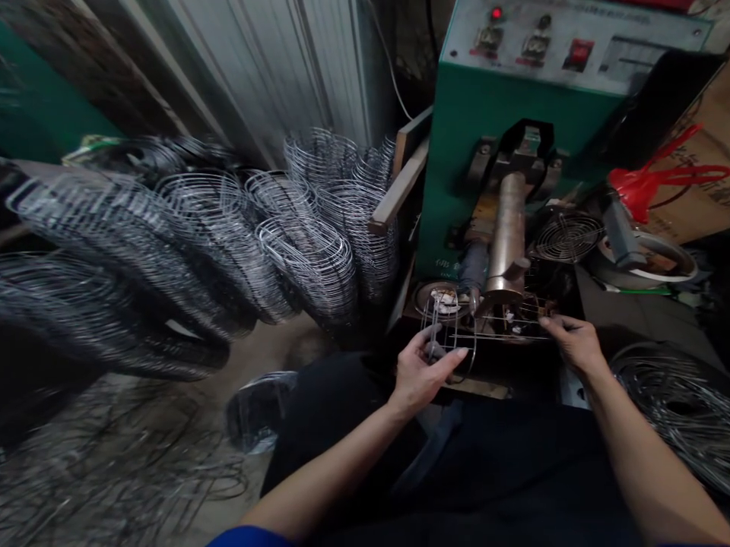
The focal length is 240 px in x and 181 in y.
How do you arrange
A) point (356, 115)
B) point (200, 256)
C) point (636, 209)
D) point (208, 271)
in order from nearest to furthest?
point (636, 209)
point (200, 256)
point (208, 271)
point (356, 115)

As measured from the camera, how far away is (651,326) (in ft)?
1.778

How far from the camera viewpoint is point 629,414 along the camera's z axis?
0.216 metres

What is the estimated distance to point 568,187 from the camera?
383mm

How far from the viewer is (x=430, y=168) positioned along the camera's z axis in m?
0.482

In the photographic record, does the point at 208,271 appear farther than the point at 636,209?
Yes

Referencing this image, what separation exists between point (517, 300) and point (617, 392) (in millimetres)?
249

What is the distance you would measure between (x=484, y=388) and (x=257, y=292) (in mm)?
861

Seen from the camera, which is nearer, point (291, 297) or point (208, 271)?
point (208, 271)

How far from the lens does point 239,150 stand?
1.454 metres

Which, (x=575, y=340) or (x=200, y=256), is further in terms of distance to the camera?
(x=200, y=256)

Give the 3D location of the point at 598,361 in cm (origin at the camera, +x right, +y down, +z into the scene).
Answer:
(31.7, 16.3, 25.1)

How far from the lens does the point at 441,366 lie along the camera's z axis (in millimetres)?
294

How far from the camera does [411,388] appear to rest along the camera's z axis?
0.291 m

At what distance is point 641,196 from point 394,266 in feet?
2.127

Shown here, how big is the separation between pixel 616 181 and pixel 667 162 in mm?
493

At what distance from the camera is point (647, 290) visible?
0.590m

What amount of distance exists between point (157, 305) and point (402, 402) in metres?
0.822

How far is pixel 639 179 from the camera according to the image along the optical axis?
1.139 feet

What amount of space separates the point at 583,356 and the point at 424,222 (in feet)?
1.735

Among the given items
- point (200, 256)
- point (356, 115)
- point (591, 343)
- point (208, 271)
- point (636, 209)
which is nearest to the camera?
point (591, 343)

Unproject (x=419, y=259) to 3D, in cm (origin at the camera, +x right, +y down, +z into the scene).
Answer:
(19.9, -6.9, 84.4)

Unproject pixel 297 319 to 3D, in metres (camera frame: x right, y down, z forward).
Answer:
(-0.268, 0.265, 1.174)
